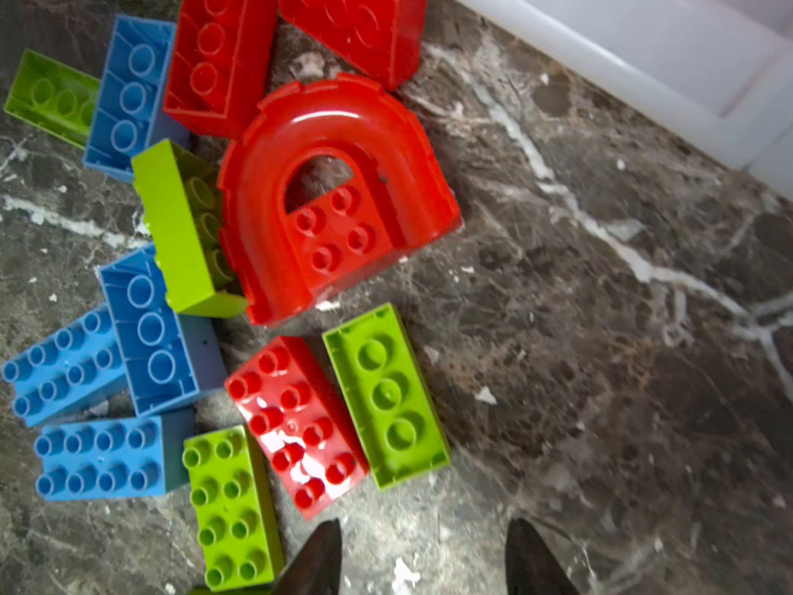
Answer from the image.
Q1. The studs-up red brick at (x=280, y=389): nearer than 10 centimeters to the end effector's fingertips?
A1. Yep.

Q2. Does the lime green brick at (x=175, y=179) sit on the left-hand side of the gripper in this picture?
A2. Yep.

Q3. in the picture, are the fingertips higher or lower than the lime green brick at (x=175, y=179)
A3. Lower.

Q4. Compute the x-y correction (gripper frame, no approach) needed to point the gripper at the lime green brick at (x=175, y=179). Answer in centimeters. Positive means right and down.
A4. [-9.6, -7.1]

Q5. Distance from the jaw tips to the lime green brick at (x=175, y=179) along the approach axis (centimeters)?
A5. 9.6

